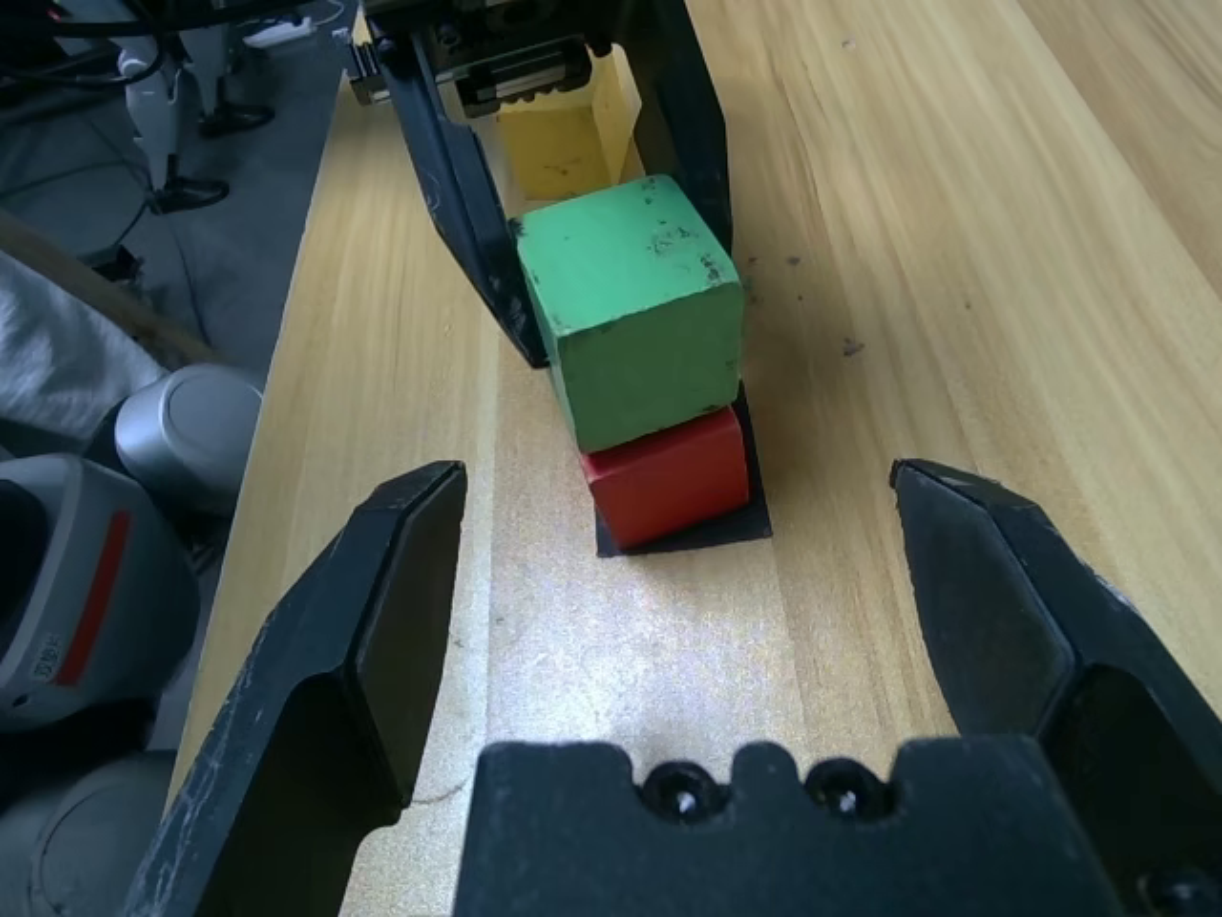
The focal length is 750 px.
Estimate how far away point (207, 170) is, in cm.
195.7
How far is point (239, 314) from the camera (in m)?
1.613
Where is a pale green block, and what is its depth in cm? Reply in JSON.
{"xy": [631, 325], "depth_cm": 15.3}
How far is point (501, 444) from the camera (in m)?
0.239
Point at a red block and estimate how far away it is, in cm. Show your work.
Pixel: (663, 478)
Endpoints: (596, 506), (747, 456)
Apparent span = √((747 − 596)² + (506 − 456)²) = 159 px
True span ≈ 4.0 cm
Distance = focal length × true span / apparent span = 750 × 4.0 / 159 = 18.9 cm
